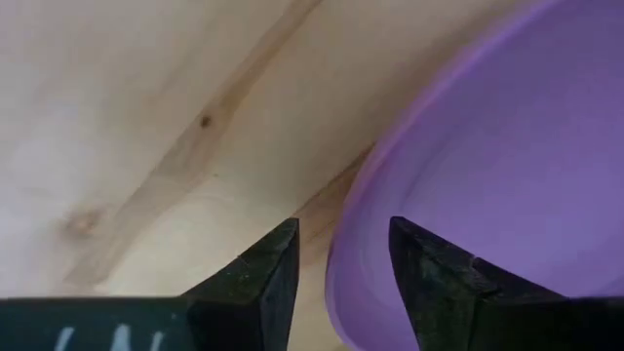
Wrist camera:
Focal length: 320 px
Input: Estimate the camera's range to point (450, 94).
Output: 102 millimetres
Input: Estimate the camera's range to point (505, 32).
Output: 94 millimetres
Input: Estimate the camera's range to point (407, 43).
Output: 91 millimetres
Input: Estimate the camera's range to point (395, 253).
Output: 97 millimetres
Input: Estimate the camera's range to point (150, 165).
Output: 97 millimetres
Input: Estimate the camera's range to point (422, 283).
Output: 78 millimetres
